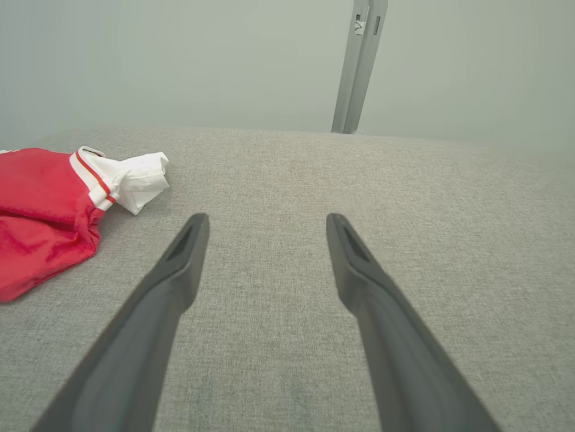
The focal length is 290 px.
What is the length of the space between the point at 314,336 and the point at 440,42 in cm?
73.6

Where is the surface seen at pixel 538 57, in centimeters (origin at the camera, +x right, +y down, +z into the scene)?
(58.1, -36.6, 68.6)

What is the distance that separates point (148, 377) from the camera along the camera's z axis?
0.062m

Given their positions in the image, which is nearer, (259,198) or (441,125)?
(259,198)

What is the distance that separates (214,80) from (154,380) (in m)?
0.716

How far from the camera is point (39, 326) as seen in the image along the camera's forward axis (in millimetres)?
166

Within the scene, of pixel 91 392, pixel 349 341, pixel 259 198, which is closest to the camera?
pixel 91 392

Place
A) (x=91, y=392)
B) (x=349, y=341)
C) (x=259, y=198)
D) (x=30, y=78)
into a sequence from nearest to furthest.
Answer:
(x=91, y=392) → (x=349, y=341) → (x=259, y=198) → (x=30, y=78)

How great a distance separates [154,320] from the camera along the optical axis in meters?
0.066

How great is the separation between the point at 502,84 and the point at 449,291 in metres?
0.741

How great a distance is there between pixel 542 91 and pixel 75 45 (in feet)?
3.655

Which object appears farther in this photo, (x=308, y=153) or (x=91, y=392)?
(x=308, y=153)

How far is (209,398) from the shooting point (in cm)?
15.4

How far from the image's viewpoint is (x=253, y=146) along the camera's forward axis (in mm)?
371

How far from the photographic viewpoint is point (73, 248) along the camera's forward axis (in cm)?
20.4

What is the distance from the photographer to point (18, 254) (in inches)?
7.45

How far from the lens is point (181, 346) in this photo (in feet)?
0.558

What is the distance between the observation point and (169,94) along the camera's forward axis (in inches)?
26.67

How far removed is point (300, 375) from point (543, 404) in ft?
0.448

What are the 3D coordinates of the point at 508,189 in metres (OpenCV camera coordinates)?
(0.240, -0.029, 0.334)

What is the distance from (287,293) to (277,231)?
59mm

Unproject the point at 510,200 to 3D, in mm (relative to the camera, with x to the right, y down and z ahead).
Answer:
(228, -16, 315)

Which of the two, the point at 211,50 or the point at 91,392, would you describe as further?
the point at 211,50
